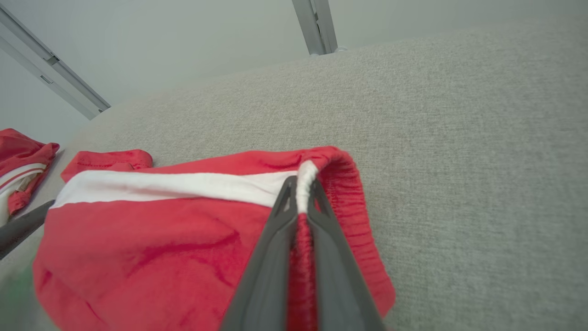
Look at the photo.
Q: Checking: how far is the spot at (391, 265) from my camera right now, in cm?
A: 11.2
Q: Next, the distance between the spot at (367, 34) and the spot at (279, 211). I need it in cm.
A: 55.8
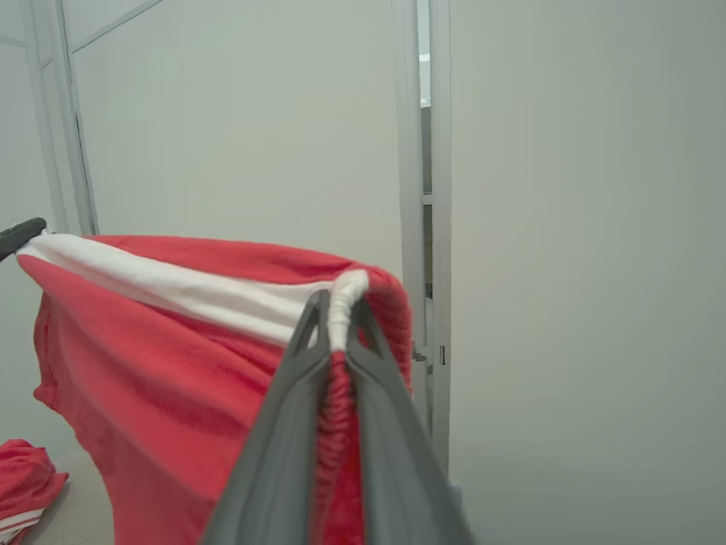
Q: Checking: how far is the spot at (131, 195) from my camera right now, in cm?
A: 93.9
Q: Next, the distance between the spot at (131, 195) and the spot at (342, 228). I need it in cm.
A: 63.8
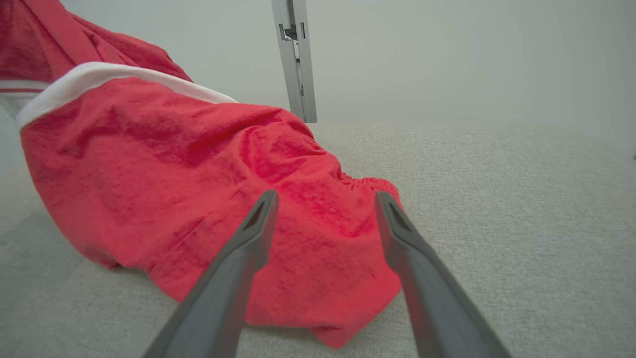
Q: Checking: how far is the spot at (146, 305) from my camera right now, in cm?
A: 18.2
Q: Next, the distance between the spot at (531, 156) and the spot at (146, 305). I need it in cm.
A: 42.4
